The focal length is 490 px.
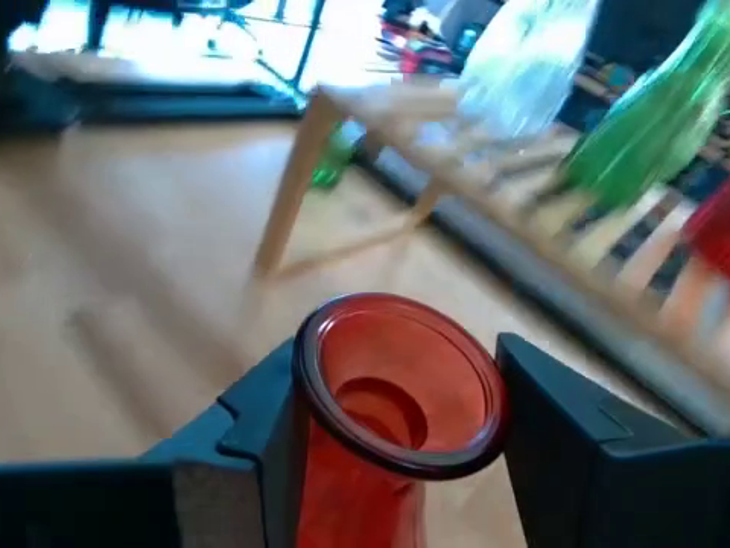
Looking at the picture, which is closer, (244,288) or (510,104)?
(510,104)

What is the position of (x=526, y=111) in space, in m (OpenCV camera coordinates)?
(0.116, -0.117, 0.357)

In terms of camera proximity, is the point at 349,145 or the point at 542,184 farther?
the point at 349,145

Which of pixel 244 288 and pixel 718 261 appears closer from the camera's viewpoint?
pixel 718 261

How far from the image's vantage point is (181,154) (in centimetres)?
50.6

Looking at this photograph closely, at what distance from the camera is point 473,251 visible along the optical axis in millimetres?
580

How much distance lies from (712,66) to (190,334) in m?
0.38

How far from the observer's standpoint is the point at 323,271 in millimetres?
446

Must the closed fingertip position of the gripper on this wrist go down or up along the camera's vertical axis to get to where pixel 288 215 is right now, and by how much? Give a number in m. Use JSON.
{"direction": "up", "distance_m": 0.063}

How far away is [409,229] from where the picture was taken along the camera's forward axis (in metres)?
0.57

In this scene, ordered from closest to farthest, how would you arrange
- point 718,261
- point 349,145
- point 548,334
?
1. point 718,261
2. point 548,334
3. point 349,145

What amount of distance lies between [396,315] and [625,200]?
0.981 ft

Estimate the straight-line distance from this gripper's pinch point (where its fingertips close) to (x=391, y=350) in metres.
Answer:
0.007

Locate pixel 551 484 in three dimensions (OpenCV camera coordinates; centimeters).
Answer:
(2.8, 3.2, 7.5)

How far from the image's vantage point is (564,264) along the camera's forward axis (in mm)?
254

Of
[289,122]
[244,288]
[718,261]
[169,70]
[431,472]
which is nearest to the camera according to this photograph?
[431,472]

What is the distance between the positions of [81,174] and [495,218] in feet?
1.16

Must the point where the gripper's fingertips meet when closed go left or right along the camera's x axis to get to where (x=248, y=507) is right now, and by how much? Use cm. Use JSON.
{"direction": "left", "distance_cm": 2.2}

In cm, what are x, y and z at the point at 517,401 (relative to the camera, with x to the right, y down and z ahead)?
(2.7, 2.2, 8.7)

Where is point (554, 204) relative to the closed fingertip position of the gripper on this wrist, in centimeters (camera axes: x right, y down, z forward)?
(10.5, -6.0, 18.6)

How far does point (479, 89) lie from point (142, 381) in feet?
0.99

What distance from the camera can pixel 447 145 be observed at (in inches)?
11.96

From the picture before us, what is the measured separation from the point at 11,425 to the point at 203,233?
0.21m

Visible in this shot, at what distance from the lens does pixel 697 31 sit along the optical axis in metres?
0.30

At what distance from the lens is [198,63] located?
676 millimetres

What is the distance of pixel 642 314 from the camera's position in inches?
9.37

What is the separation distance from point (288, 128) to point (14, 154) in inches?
13.19
